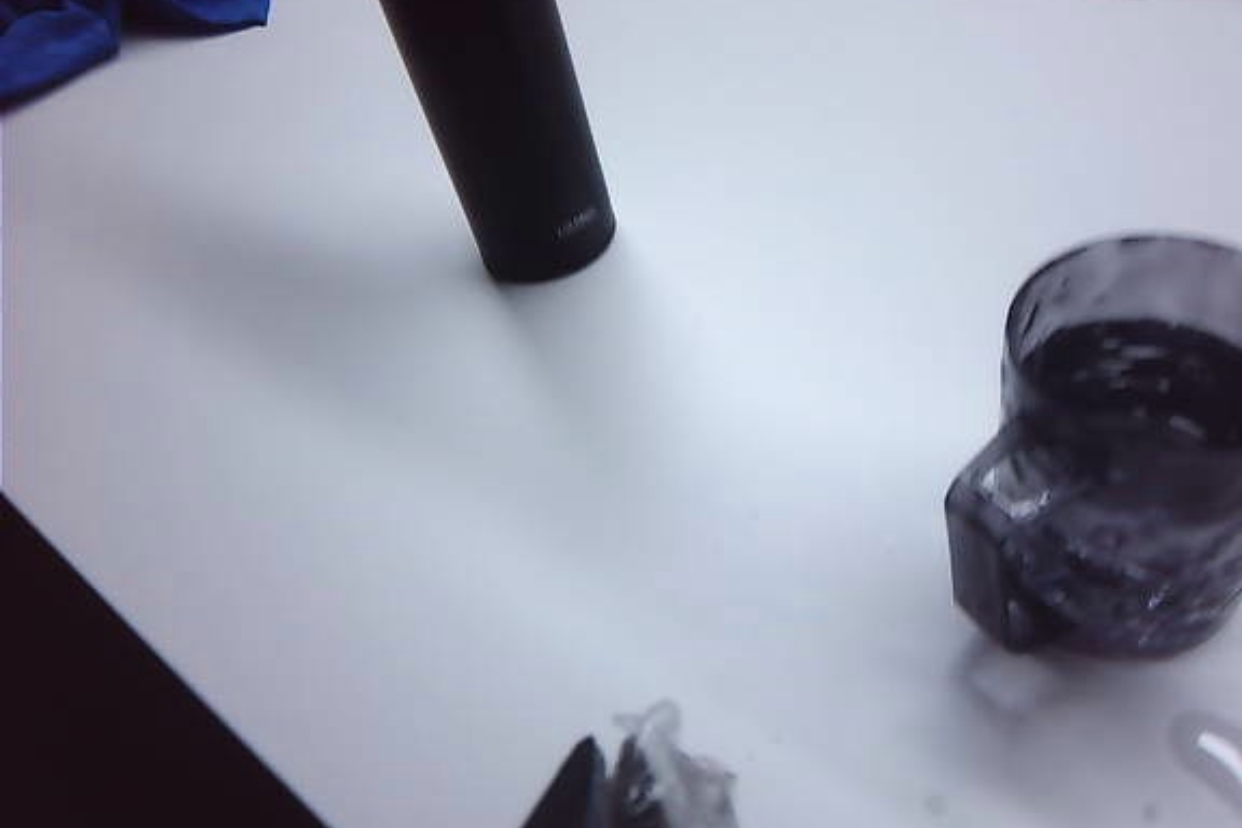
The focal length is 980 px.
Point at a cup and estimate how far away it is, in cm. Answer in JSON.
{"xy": [1176, 374], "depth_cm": 27.8}
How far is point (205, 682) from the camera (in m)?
0.32
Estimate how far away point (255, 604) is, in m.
0.34
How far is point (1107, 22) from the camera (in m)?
0.52
